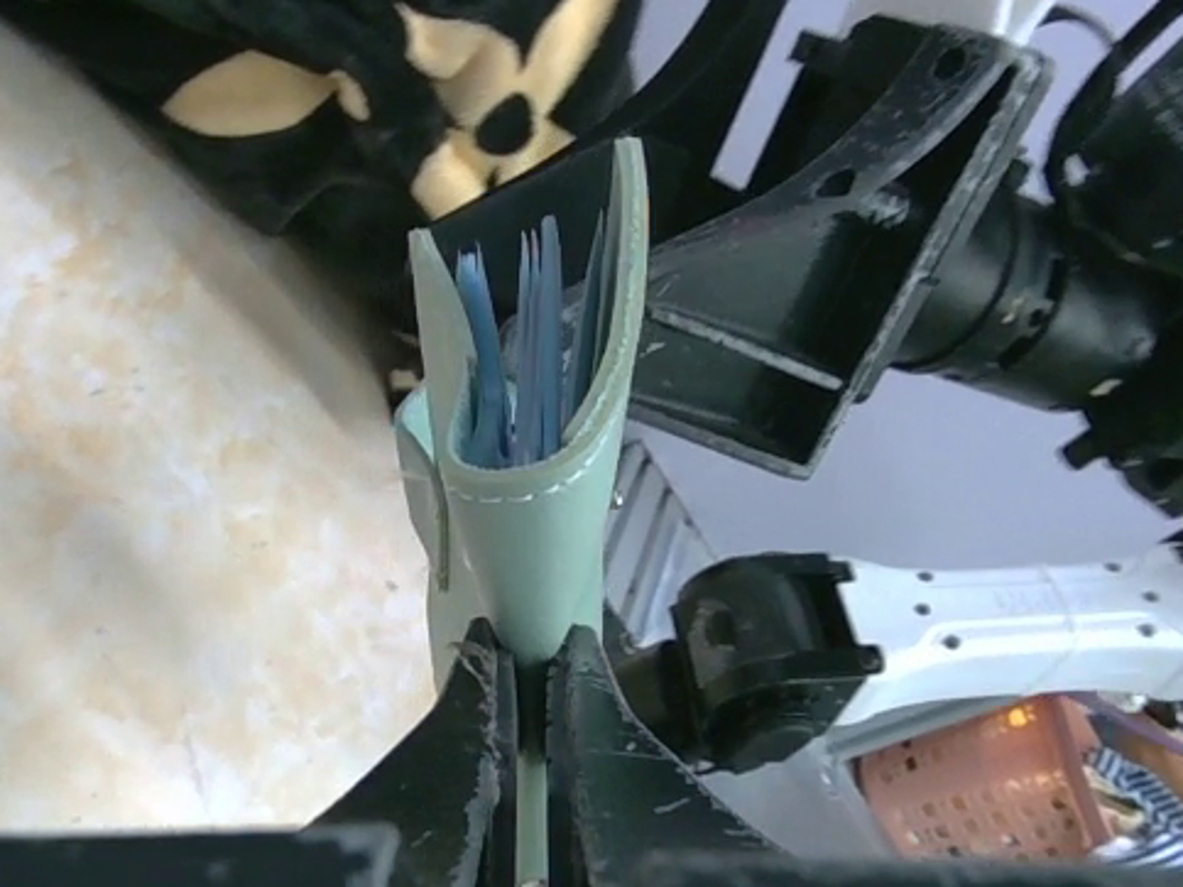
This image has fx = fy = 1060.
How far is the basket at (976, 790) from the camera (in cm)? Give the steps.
Actual span: about 16.6 cm
Opposite edges: (870, 806), (1083, 774)
Span in the image = sqrt((1083 - 870)^2 + (806 - 774)^2) = 215 px
Distance = focal length * actual span / span in the image = 1060 * 16.6 / 215 = 81.8 cm
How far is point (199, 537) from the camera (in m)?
0.393
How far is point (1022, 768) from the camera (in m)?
0.816
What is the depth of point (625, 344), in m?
0.122
